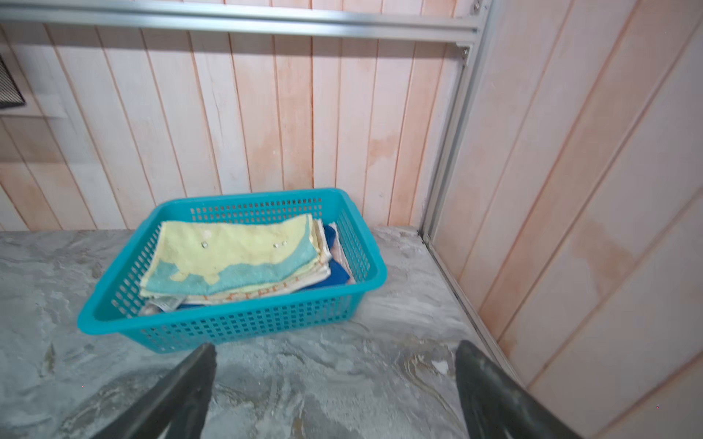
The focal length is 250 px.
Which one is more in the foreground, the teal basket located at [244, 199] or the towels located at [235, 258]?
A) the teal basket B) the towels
B
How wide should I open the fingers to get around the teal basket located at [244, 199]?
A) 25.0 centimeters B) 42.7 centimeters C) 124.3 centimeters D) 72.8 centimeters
A
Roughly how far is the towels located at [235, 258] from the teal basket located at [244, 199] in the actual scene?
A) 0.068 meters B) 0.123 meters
B
